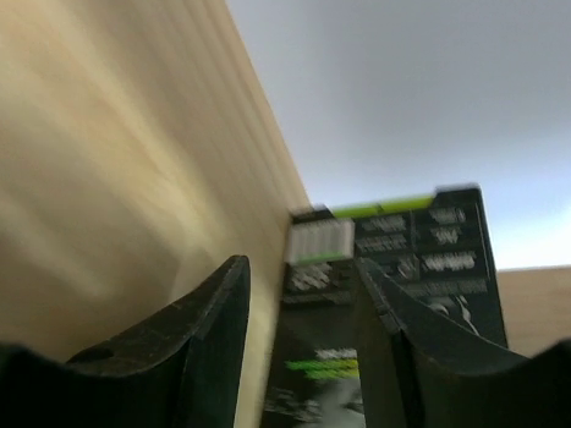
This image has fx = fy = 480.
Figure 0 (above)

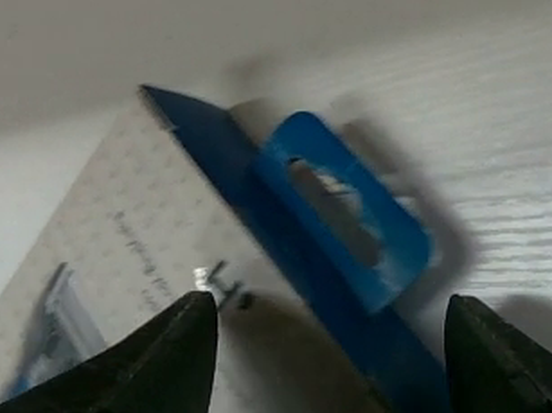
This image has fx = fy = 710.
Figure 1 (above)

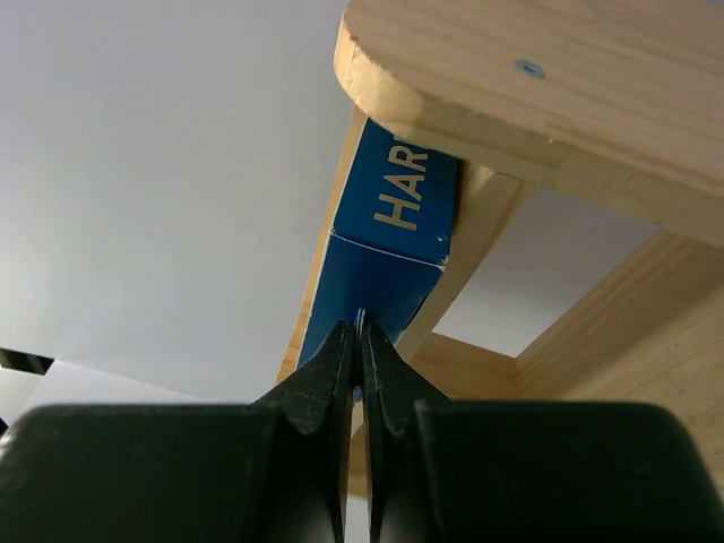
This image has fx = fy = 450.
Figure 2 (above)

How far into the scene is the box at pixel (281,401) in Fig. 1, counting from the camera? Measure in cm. 14.8
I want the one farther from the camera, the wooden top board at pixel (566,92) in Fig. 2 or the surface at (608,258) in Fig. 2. surface at (608,258) in Fig. 2
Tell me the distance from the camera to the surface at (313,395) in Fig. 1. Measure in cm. 14.3
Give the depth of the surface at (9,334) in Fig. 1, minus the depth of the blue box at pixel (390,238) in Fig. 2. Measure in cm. 7.3
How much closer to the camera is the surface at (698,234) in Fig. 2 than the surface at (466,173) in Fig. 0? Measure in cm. 20.3
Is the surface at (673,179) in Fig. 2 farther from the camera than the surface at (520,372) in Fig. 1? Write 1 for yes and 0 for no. 1
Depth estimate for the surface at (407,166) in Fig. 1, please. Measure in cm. 17.2
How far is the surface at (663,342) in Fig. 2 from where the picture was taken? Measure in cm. 32.1
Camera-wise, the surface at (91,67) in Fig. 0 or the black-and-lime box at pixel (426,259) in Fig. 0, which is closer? surface at (91,67) in Fig. 0
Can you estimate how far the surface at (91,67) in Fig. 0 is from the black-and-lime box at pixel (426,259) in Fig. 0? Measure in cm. 14.9
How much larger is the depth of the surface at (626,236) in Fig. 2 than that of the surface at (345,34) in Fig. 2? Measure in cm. 29.6
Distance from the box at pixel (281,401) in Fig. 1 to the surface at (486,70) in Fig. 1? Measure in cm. 8.8
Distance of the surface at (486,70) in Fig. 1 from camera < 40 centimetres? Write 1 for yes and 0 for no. 1
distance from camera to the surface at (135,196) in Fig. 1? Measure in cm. 17.6
